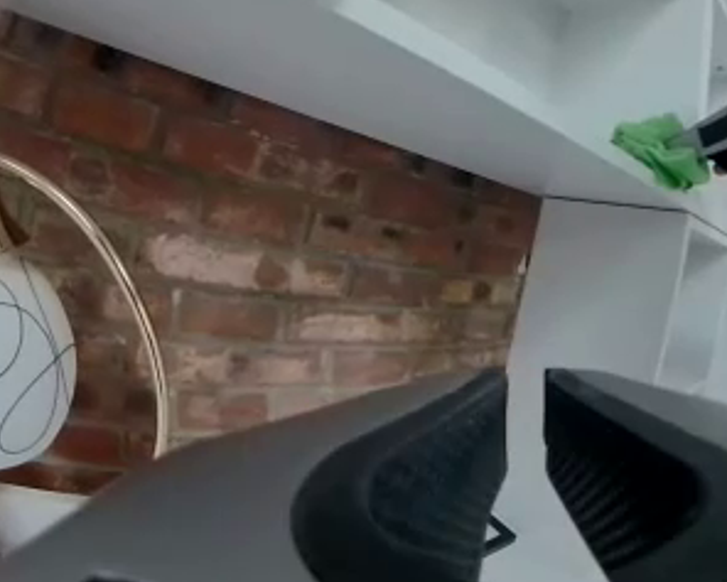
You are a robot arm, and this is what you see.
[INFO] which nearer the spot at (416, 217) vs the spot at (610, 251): spot at (610, 251)
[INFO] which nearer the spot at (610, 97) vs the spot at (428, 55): spot at (428, 55)
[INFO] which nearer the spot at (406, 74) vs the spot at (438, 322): spot at (406, 74)
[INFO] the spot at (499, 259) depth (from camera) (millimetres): 597
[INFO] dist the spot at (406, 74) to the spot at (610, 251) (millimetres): 364
